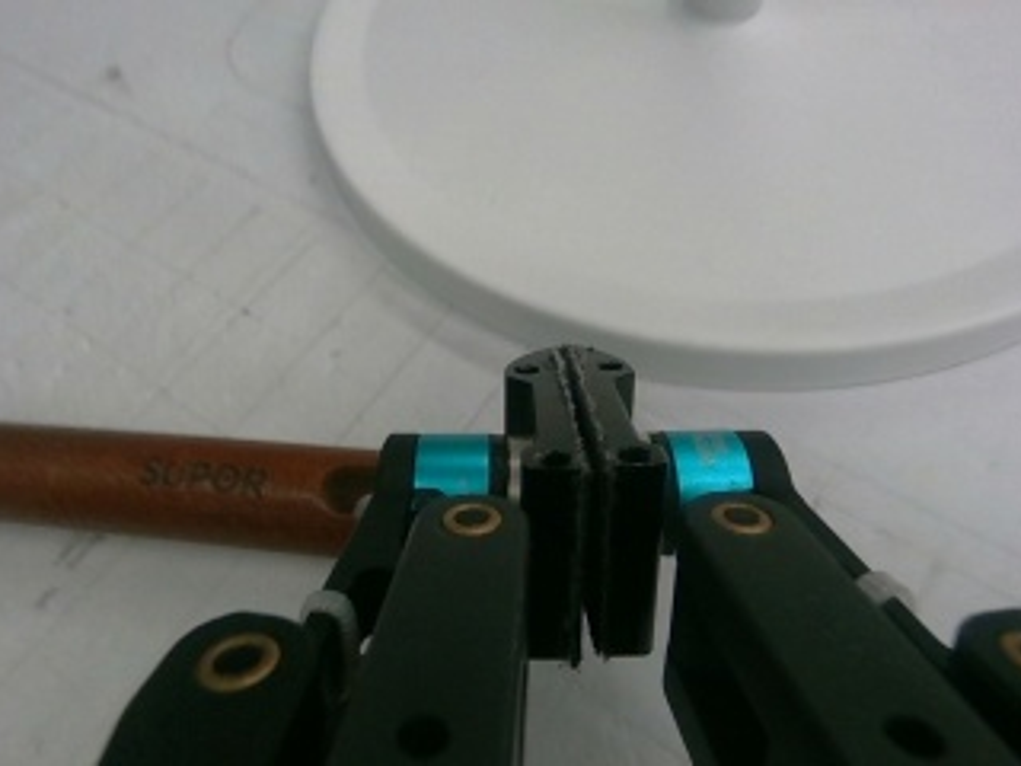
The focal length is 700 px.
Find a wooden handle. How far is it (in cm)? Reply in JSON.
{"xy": [215, 489], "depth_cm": 11.2}
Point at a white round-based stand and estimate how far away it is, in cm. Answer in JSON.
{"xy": [786, 193], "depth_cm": 13.9}
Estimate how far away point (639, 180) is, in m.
0.14
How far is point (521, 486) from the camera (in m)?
0.08
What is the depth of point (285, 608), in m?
0.12
